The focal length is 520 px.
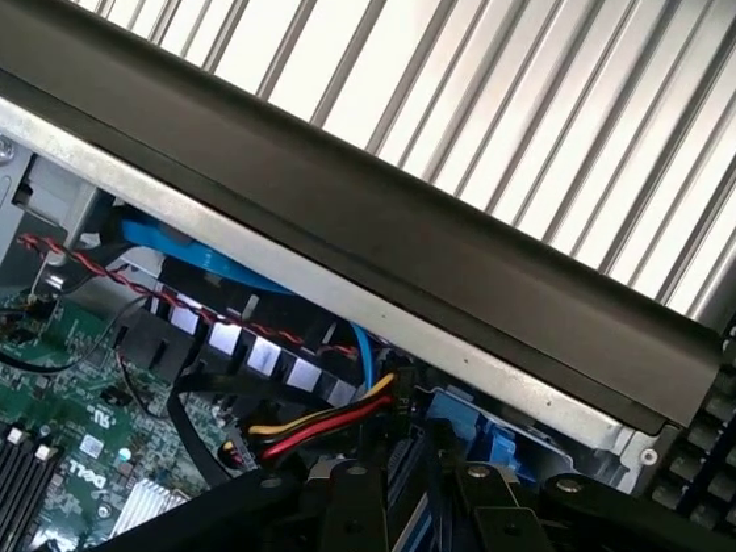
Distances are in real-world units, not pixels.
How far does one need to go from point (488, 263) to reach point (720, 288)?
0.242 metres

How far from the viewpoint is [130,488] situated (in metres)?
0.325

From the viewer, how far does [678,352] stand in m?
0.152

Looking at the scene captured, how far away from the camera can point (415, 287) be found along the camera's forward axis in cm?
15.6

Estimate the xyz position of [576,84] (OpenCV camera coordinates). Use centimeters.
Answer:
(13.1, -12.0, 32.7)

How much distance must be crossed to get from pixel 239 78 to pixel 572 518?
32.1cm

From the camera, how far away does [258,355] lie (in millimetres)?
235

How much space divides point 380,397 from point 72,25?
15.3 cm

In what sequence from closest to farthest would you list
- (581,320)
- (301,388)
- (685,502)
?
(581,320)
(301,388)
(685,502)

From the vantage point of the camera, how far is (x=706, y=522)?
0.284 m

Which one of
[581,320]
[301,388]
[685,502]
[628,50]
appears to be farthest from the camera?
[628,50]

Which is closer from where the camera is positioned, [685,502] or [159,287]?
[159,287]

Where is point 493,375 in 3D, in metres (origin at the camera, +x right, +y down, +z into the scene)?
(0.038, 0.030, 0.156)

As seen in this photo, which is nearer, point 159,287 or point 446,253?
point 446,253

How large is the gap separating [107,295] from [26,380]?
0.247ft

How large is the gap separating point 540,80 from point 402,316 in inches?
9.43

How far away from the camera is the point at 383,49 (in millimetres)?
333

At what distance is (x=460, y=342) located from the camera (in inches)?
6.16

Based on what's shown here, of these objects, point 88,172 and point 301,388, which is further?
point 301,388

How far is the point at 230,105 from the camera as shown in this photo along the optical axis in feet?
0.533

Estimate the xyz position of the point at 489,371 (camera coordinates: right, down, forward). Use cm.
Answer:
(3.7, 2.9, 15.6)

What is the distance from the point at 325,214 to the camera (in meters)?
0.157
